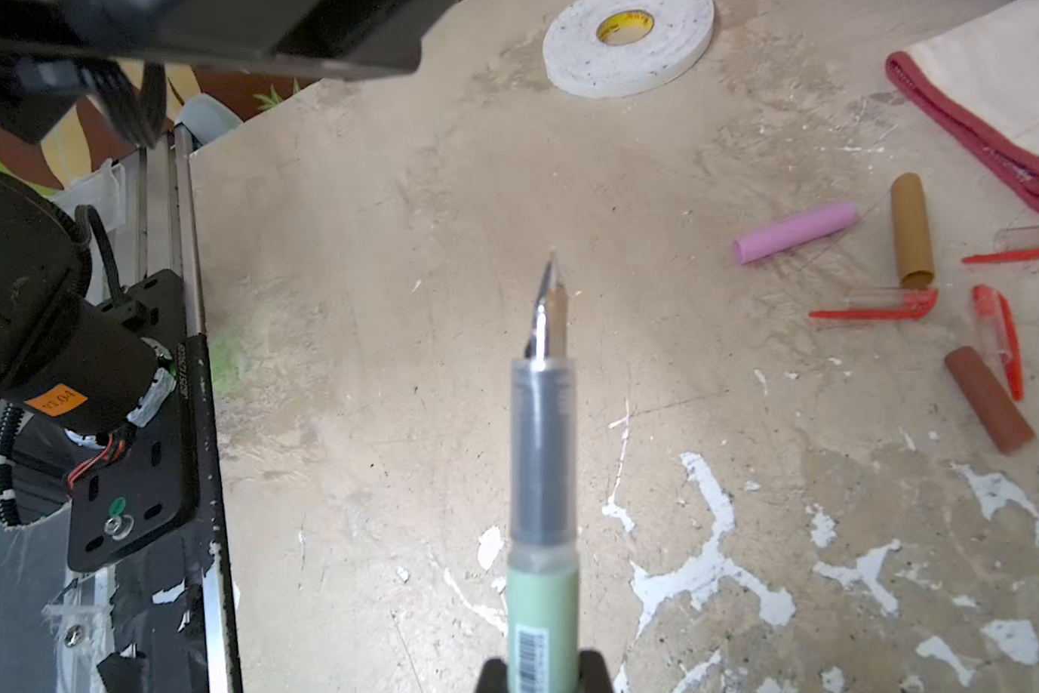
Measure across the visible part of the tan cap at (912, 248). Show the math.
Real span ≈ 5.8 cm
Endpoints: (904, 174), (918, 290)
Span in pixels = √((918 − 904)² + (290 − 174)²) = 117 px
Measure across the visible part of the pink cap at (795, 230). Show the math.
Real span ≈ 6.1 cm
Endpoints: (735, 253), (856, 209)
Span in pixels = √((856 − 735)² + (253 − 209)²) = 129 px
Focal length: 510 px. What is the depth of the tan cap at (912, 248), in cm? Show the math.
Depth = focal length × real span / span in pixels = 510 × 5.8 / 117 = 25.3 cm
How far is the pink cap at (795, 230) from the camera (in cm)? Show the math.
Depth = focal length × real span / span in pixels = 510 × 6.1 / 129 = 24.1 cm
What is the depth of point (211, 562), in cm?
26.2
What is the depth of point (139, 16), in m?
0.063
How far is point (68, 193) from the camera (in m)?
0.469
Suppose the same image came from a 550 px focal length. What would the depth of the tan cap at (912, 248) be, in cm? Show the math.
Depth = focal length × real span / span in pixels = 550 × 5.8 / 117 = 27.3 cm
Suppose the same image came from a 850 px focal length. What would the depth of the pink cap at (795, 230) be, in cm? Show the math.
Depth = focal length × real span / span in pixels = 850 × 6.1 / 129 = 40.2 cm
